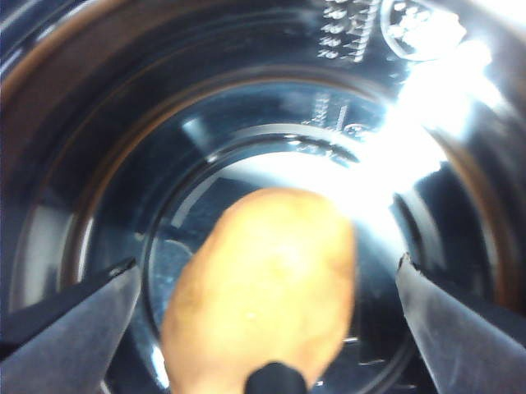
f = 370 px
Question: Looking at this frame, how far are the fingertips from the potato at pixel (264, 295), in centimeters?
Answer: Approximately 2.7 centimeters.

